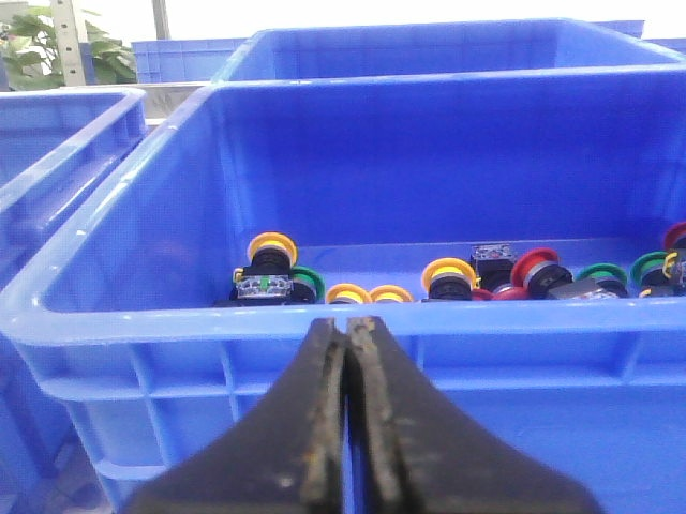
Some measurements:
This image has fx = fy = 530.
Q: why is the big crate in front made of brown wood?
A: it isn't brown wood, it's blue and looks like plastic.
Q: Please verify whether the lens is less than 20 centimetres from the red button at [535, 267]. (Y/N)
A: N
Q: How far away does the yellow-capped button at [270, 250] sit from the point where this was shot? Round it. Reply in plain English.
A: The range from the camera to the yellow-capped button at [270, 250] is 39 centimetres.
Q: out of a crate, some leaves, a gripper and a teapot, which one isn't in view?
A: teapot
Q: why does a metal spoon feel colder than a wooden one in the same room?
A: metal conducts heat away from your hand faster than wood does.
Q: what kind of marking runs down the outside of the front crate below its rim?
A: raised vertical ribs
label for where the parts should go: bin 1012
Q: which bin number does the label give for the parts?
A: bin 1012
